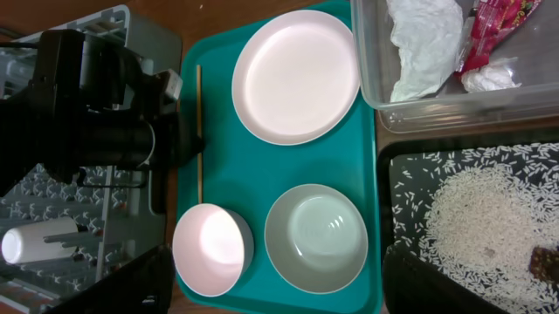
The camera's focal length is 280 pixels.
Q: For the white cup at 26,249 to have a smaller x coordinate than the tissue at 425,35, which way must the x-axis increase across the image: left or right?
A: Right.
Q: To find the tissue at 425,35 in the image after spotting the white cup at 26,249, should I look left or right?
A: Right.
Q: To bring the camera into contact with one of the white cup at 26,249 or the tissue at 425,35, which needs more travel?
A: The white cup.
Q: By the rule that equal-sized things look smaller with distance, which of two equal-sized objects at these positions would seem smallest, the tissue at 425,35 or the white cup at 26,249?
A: The white cup.
